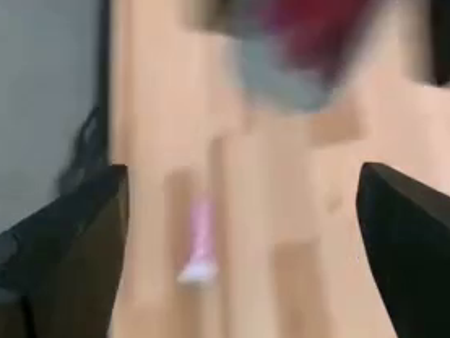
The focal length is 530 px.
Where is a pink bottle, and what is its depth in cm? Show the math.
Position in the image: (198, 244)
Opposite edges: (197, 195), (197, 283)
Size in the image = 283 - 195 = 88 px
Real size ≈ 7.3 cm
Depth = focal length × real size / size in the image = 530 × 7.3 / 88 = 44.0 cm
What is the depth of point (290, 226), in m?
0.422
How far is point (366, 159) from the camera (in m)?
0.422
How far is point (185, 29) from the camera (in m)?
0.535
